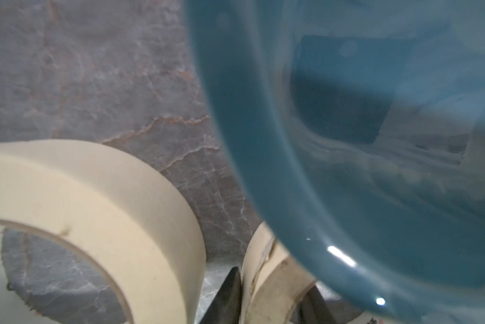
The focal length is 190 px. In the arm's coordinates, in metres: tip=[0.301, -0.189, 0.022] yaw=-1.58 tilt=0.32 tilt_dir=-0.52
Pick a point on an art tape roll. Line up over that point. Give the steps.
Art tape roll: at (71, 191)
Where the gripper would land: (265, 277)
Gap right in the image ~ -0.061 m
Gap up in the image ~ 0.051 m
Image right, in the arm's axes = (cos(yaw), sin(yaw)) = (cos(-1.58), sin(-1.58)) = (-0.009, -1.000)
Image up, in the arm's axes = (-sin(yaw), cos(yaw)) = (1.000, -0.009)
Move = gap right * image right + gap up * image up = -0.061 * (-0.009, -1.000) + 0.051 * (1.000, -0.009) = (0.052, 0.061) m
Goal = tip + move = (0.301, -0.189) + (0.052, 0.061) = (0.353, -0.128) m
Length of the move = sqrt(0.052**2 + 0.061**2) = 0.080 m
Lined up to begin with (within 0.02 m)? 0.080 >= 0.02, so no
